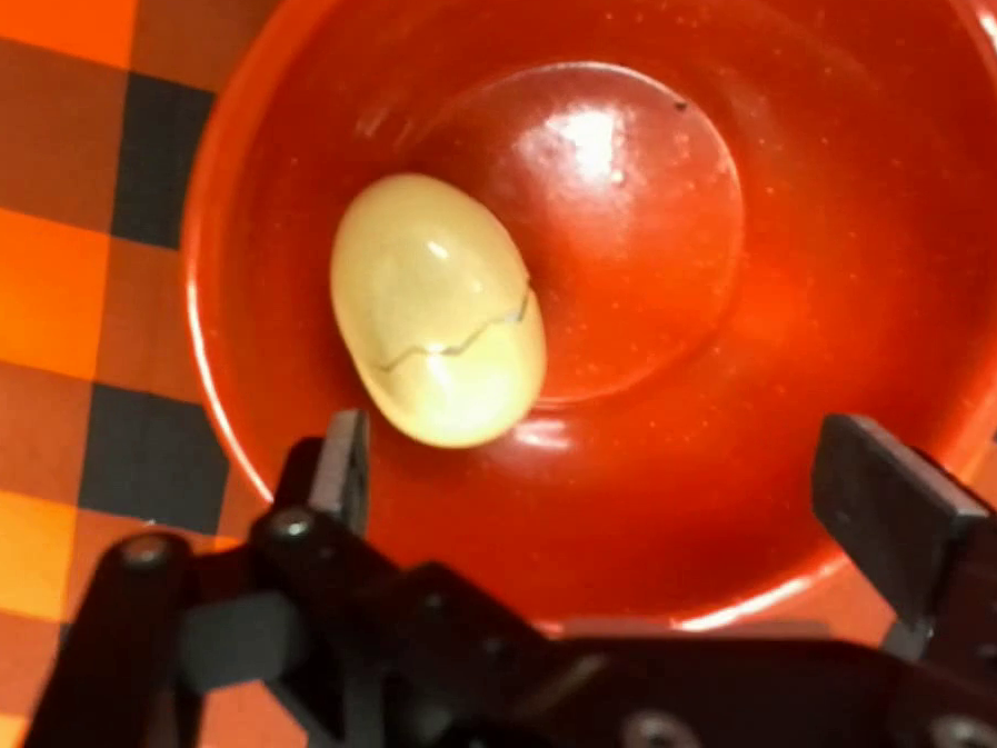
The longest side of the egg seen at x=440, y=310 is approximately 6.2 cm.
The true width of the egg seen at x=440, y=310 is 4.3 cm.
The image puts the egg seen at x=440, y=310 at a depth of 17.0 cm.
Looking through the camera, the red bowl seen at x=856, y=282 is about 19.0 cm away.
